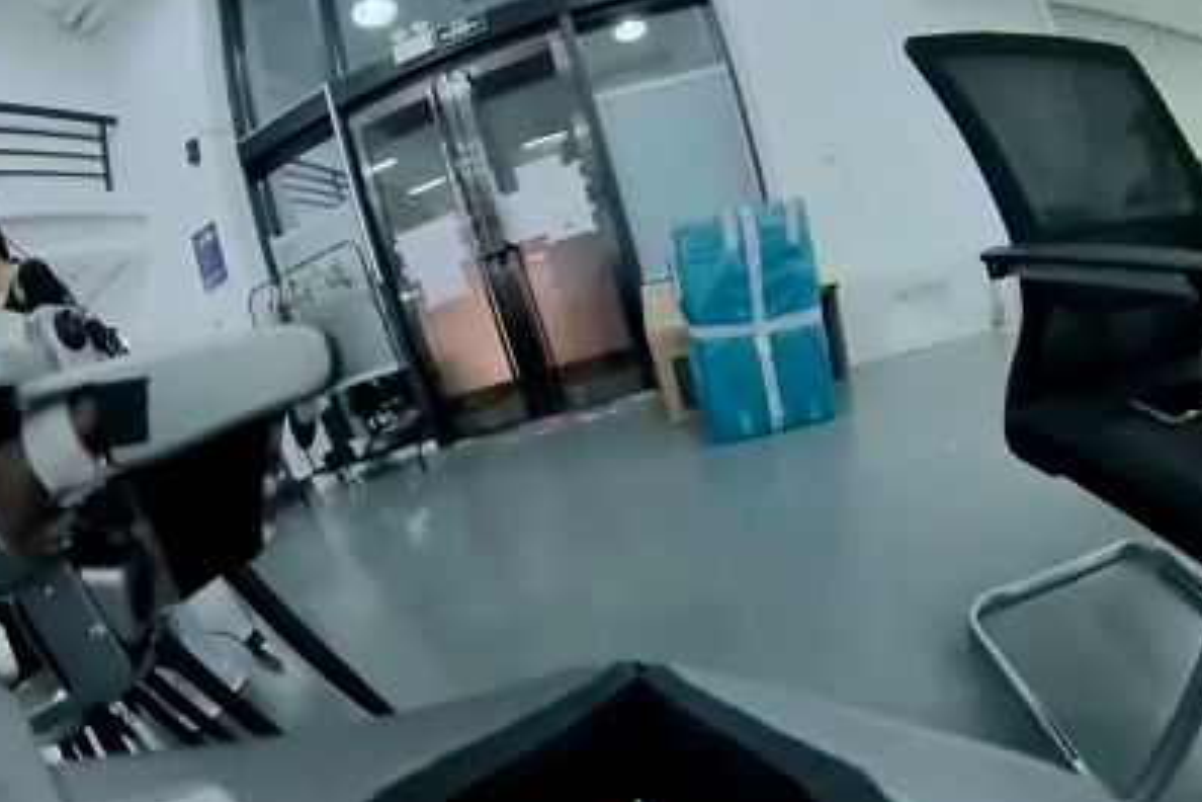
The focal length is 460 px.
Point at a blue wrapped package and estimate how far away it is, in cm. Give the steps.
Location: (751, 353)
Edges: (686, 334), (820, 309)
Size in pixels = √((820 - 686)² + (334 - 309)²) = 136 px
Real size ≈ 51.9 cm
Distance from the camera = focal length × real size / size in pixels = 460 × 51.9 / 136 = 175.5 cm
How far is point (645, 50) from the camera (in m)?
2.292
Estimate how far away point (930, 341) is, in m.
2.394
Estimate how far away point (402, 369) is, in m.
2.967
